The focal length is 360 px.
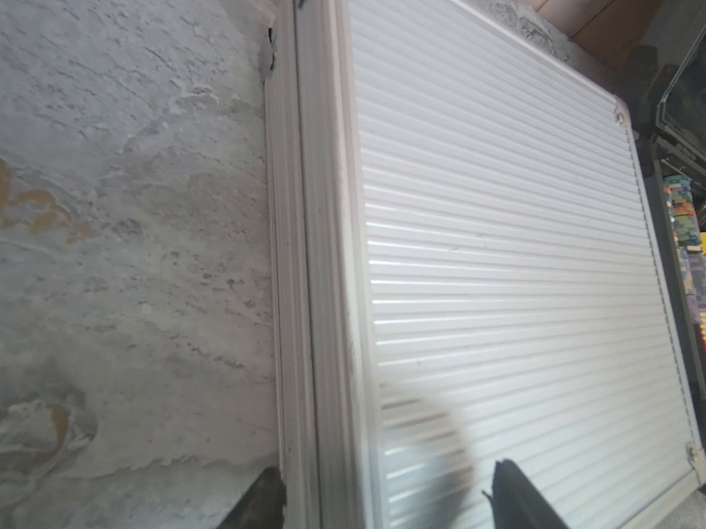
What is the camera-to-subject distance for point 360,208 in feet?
0.318

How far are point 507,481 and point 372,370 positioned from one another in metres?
0.040

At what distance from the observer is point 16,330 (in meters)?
0.110

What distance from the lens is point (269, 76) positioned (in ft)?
0.505

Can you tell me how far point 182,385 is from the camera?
0.125 metres

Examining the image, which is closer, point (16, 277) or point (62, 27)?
point (16, 277)

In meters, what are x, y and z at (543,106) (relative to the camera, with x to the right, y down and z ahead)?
(0.087, -0.067, 0.156)

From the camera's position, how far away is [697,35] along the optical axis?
229mm

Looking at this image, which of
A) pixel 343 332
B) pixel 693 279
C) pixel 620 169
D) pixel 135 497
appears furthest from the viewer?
pixel 693 279

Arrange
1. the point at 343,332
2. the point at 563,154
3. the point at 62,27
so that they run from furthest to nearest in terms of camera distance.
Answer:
the point at 563,154
the point at 62,27
the point at 343,332

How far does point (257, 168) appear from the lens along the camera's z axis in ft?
0.505

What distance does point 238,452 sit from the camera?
5.01 inches

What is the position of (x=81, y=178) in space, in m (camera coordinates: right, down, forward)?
(-0.086, -0.026, 0.126)

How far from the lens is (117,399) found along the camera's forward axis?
116 mm

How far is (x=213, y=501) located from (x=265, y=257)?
0.081 meters

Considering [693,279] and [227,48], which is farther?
[693,279]

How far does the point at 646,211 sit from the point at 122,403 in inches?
10.11

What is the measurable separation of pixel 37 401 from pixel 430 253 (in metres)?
0.118

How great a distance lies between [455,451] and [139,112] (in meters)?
0.150

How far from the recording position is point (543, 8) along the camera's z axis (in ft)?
1.150

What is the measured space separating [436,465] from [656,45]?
33.2cm

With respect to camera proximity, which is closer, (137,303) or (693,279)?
(137,303)

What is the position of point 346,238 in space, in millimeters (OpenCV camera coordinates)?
(-1, -6, 94)
